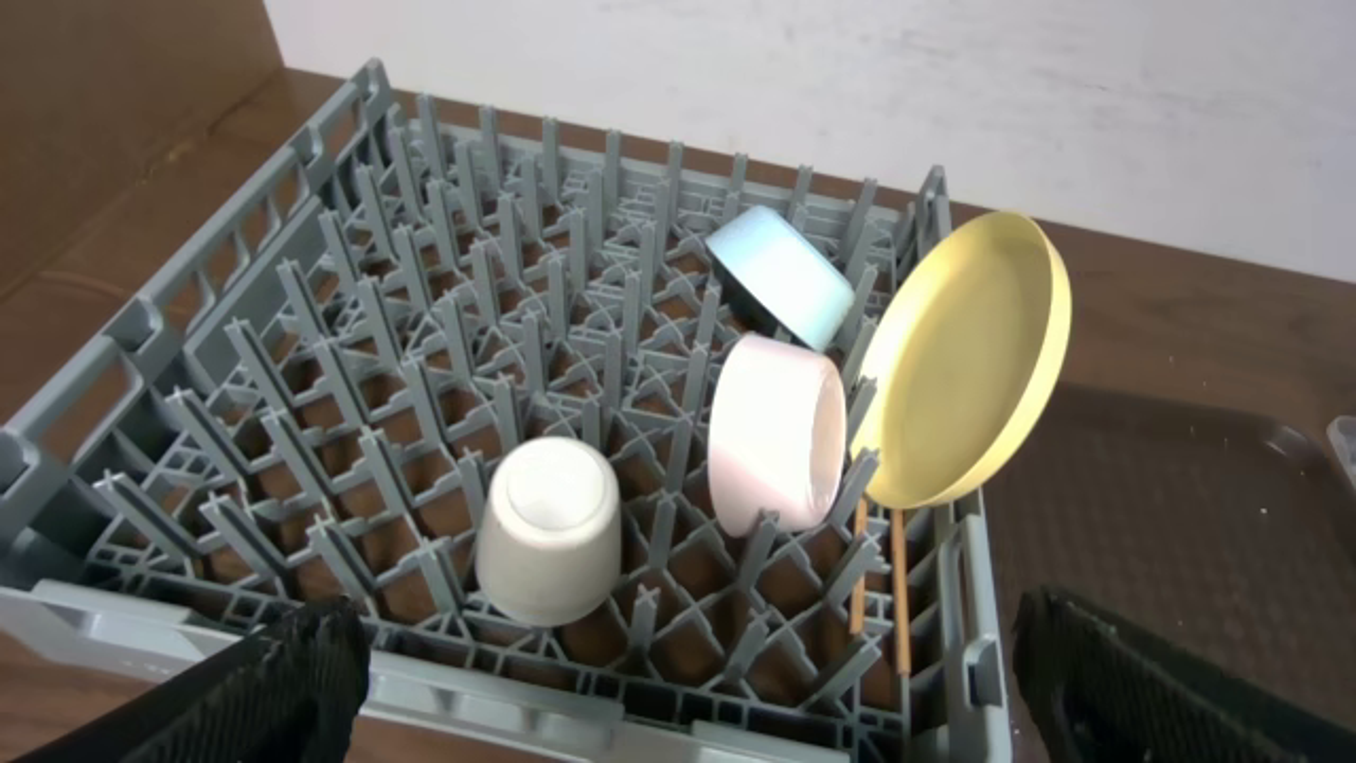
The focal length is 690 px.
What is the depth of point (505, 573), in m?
0.319
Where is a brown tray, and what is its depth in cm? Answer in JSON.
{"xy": [1174, 507], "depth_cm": 48.8}
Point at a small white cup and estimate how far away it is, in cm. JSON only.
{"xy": [547, 541], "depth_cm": 29.6}
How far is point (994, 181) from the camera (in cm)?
67.8
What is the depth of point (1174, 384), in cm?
57.0
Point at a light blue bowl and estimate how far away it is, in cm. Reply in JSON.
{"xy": [759, 246], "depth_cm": 45.1}
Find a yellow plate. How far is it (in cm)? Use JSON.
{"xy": [962, 361], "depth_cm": 42.0}
